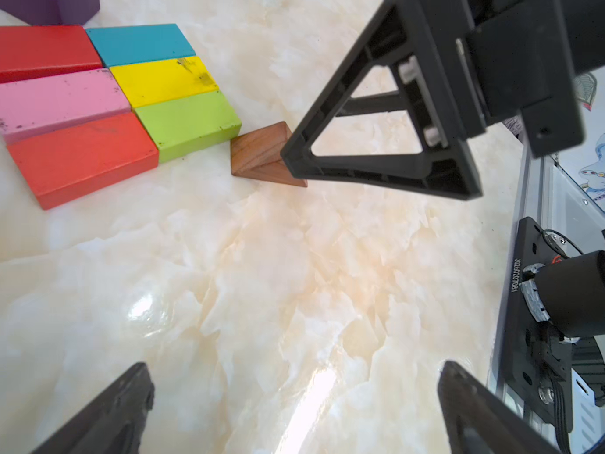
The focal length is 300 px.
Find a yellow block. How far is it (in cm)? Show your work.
Pixel: (156, 81)
Opposite edges: (120, 88), (206, 69)
Span in pixels = √((206 - 120)² + (88 - 69)²) = 88 px
Actual span ≈ 5.8 cm
Depth = focal length × actual span / span in pixels = 300 × 5.8 / 88 = 19.8 cm
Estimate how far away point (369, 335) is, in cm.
19.7
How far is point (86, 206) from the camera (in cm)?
15.4
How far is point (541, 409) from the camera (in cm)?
23.1
